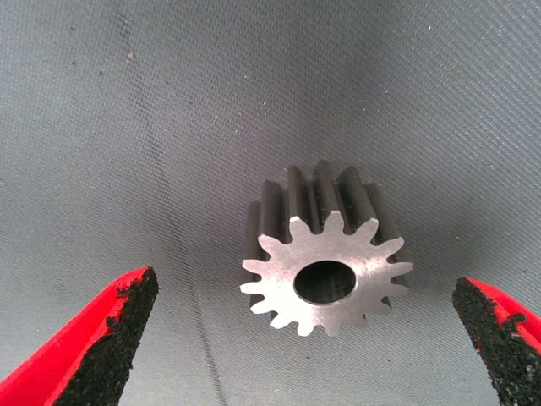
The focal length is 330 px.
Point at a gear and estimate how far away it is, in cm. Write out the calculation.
Pixel: (356, 278)
Edges: (241, 288), (390, 214)
Apparent size = √((390 - 241)² + (288 - 214)²) = 166 px
Real size ≈ 4.0 cm
Distance = focal length × real size / apparent size = 330 × 4.0 / 166 = 8.0 cm
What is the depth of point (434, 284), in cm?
11.3
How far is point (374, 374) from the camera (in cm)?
14.3
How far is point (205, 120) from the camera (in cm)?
8.2
